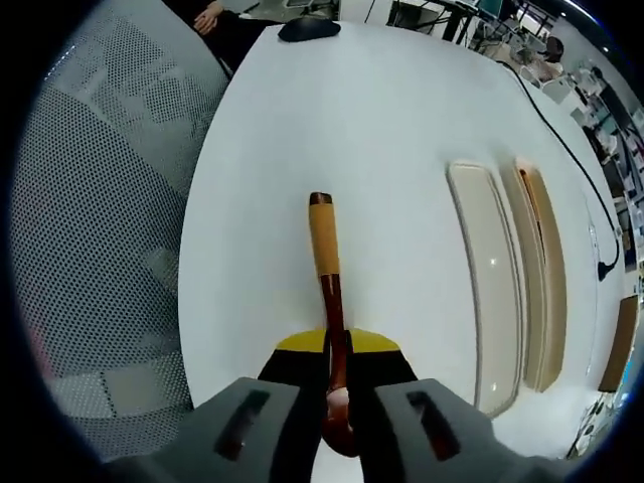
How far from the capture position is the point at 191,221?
140 millimetres

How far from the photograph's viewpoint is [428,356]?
0.118m

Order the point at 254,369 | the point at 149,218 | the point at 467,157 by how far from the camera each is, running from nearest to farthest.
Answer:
the point at 254,369 → the point at 149,218 → the point at 467,157

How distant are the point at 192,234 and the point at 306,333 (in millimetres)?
113

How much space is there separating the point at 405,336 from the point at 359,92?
225mm

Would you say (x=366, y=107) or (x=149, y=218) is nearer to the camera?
(x=149, y=218)

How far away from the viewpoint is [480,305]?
5.00 inches

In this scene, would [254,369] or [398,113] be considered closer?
[254,369]

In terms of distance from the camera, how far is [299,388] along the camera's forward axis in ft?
0.194

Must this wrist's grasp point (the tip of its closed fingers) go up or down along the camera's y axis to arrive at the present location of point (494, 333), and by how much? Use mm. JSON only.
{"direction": "down", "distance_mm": 23}

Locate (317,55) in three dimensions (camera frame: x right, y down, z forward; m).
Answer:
(-0.020, -0.240, 0.209)

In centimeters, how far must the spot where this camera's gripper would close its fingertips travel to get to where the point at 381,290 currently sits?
2.9

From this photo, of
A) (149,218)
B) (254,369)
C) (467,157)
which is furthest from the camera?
(467,157)

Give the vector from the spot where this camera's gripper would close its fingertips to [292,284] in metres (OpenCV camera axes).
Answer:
(-0.037, -0.025, 0.003)

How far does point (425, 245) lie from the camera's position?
0.458 ft

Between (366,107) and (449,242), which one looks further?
(366,107)

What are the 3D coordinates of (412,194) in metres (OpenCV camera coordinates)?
(0.060, -0.031, 0.150)

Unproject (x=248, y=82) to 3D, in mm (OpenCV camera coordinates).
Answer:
(-101, -183, 190)

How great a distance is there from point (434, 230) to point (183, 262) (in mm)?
188

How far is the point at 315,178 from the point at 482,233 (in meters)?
0.141

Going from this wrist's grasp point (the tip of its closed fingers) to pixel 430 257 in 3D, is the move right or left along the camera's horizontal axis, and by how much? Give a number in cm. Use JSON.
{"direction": "right", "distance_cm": 5.7}

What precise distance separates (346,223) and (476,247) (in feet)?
0.344

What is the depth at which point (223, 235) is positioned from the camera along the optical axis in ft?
0.452

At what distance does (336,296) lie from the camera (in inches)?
4.84

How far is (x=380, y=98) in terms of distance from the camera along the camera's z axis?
182 mm

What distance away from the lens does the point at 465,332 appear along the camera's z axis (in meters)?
0.122

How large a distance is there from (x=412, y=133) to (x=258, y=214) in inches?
5.89
